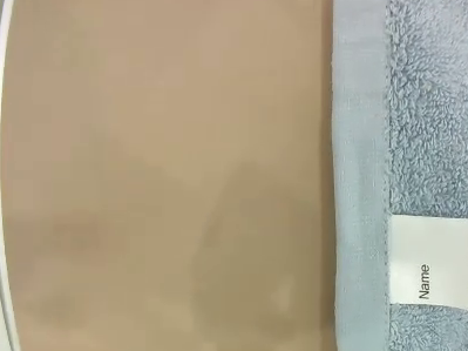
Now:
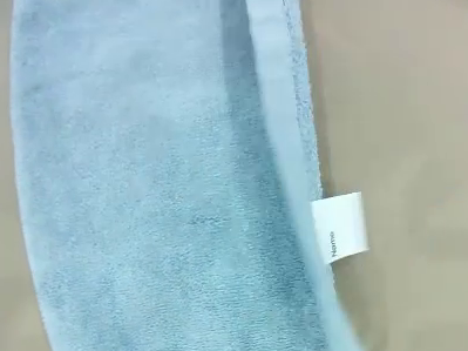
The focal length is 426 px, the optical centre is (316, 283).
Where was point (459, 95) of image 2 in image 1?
out of view
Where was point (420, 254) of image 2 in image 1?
out of view
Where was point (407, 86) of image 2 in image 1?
out of view
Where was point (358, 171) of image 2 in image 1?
out of view
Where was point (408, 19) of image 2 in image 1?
out of view
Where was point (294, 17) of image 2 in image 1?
out of view
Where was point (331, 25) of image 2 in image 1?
out of view
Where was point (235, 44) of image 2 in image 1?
out of view
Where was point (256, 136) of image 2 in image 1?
out of view
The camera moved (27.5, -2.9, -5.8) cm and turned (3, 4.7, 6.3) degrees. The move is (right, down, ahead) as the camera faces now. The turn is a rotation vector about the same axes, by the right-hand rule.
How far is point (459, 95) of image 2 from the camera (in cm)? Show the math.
In image 1: out of view, so can't triangulate
Depth by eye ≈ 20.7 cm
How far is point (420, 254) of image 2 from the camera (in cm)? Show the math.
In image 1: out of view, so can't triangulate
Depth by eye ≈ 22.5 cm
